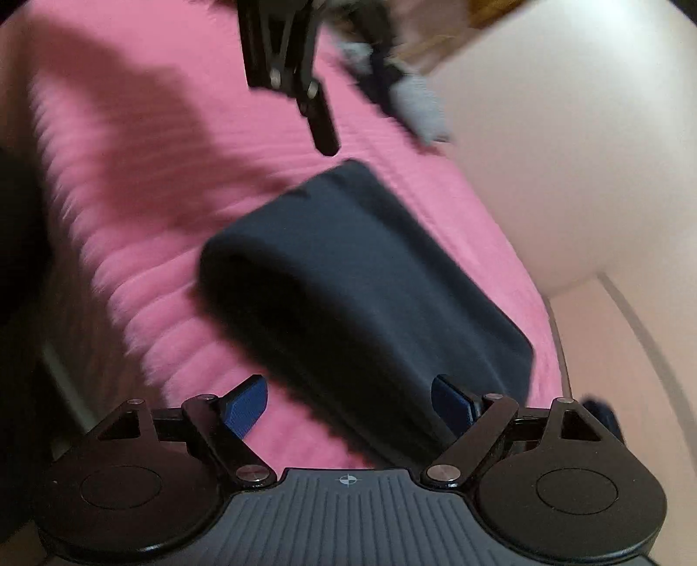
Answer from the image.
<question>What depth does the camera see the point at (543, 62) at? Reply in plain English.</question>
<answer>The point at (543, 62) sits about 103.4 cm away.</answer>
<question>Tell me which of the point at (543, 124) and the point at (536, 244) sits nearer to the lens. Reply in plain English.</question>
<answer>The point at (543, 124) is closer to the camera.</answer>
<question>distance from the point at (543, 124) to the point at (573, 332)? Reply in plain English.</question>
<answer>97.9 cm or so.</answer>
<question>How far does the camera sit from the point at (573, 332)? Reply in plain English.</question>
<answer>About 112.5 cm.</answer>
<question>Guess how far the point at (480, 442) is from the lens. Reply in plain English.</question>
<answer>Approximately 6.9 cm.</answer>
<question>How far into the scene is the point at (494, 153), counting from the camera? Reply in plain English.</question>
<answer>About 135.7 cm from the camera.</answer>
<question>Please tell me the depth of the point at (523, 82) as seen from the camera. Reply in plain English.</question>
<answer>113.7 cm or so.</answer>
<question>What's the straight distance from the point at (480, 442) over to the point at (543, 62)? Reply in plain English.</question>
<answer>Just about 178.1 cm.</answer>
